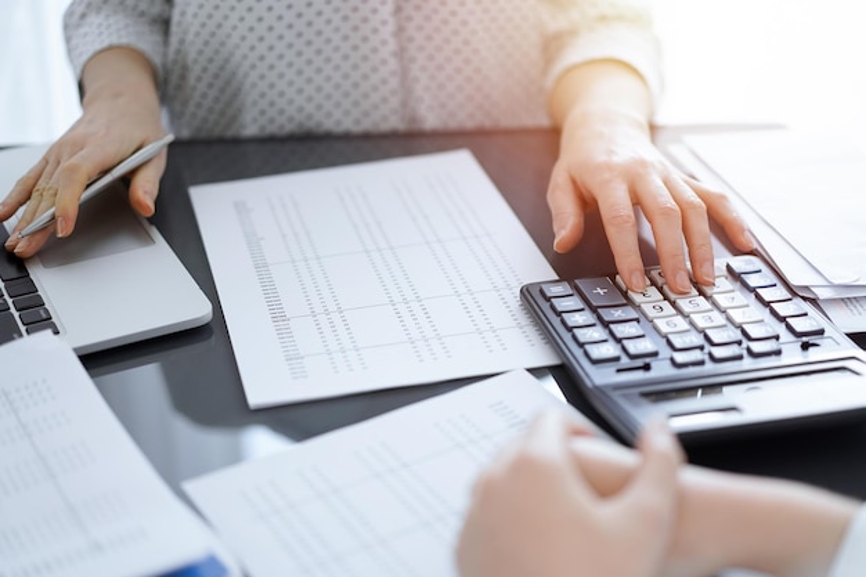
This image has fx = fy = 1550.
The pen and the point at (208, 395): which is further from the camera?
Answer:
the pen
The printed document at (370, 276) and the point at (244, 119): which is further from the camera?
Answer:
the point at (244, 119)
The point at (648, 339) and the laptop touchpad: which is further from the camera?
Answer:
the laptop touchpad
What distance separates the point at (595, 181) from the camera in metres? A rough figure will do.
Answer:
around 1.00 m
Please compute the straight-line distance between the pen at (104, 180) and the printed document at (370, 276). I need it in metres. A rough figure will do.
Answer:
around 0.19 m
